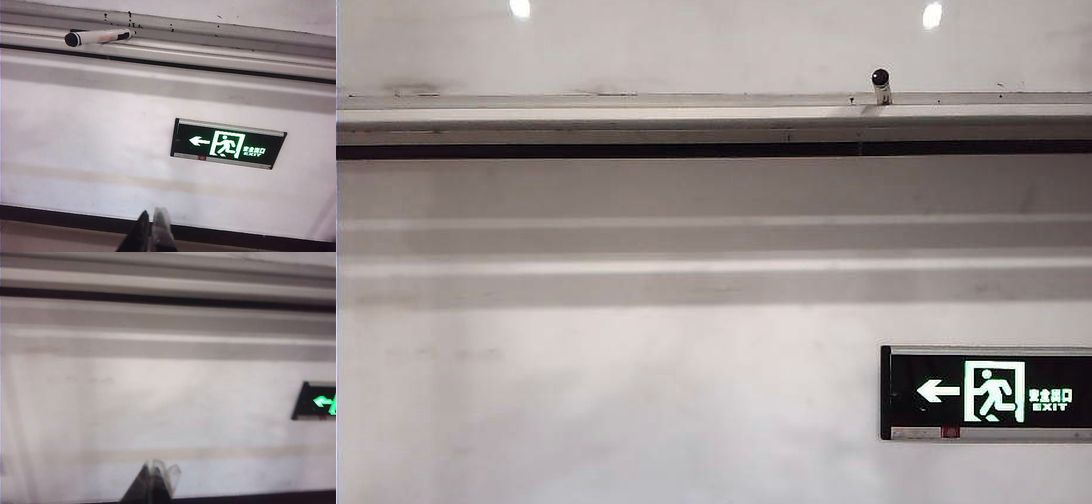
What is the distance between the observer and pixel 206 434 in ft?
1.76

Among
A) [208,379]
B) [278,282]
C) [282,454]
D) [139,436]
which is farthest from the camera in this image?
[282,454]

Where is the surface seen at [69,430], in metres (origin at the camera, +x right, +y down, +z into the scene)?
(-0.209, 0.105, 0.485)

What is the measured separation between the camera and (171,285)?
0.36m

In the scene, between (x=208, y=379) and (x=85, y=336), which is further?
(x=208, y=379)

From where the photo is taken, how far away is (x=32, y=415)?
458mm

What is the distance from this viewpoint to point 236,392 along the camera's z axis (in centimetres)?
49.2

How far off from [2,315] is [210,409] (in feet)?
1.32

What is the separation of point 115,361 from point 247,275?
0.26m

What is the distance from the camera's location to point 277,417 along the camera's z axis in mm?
539

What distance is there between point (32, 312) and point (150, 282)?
186mm

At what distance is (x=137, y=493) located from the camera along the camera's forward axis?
183mm

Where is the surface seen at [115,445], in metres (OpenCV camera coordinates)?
(-0.121, 0.143, 0.516)

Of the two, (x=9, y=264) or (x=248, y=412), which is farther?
(x=248, y=412)

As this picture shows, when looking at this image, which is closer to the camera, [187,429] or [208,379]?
[208,379]

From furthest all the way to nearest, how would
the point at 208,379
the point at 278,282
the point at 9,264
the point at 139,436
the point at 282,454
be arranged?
the point at 282,454
the point at 139,436
the point at 208,379
the point at 278,282
the point at 9,264

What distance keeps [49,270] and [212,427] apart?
416mm

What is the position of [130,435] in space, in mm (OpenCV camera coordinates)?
(-88, 121, 509)

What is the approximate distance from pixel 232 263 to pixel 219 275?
0.082 ft

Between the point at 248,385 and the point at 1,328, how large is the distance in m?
0.45

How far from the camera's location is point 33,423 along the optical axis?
0.47 metres

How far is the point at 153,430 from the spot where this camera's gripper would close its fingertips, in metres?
0.29

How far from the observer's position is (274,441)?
57.6 centimetres

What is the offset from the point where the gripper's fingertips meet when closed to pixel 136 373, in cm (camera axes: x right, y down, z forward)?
(-4.7, -9.4, 22.4)

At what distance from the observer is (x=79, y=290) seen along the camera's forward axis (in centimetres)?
35.3

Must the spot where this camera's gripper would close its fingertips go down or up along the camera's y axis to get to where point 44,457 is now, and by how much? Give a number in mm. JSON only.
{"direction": "down", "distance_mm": 83}

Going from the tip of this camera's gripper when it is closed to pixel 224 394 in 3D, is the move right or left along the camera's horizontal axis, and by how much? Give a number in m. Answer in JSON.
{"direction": "right", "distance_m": 0.128}
